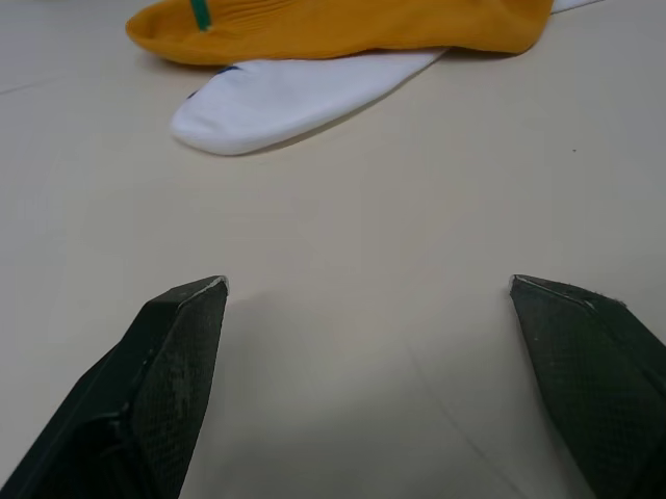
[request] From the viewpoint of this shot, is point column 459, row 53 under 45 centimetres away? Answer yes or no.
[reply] yes
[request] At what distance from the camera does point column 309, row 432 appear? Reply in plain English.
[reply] Approximately 9.0 centimetres.
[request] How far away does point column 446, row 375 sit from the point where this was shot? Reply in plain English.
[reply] Approximately 9.5 centimetres.
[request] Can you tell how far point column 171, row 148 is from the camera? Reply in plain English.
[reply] Looks like 17.6 centimetres.
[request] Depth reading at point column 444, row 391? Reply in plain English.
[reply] About 9.3 centimetres from the camera.
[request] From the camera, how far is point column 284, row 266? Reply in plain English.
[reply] Somewhere near 12.1 centimetres.
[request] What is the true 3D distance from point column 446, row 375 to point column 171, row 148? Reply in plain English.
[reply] ~14.4 centimetres
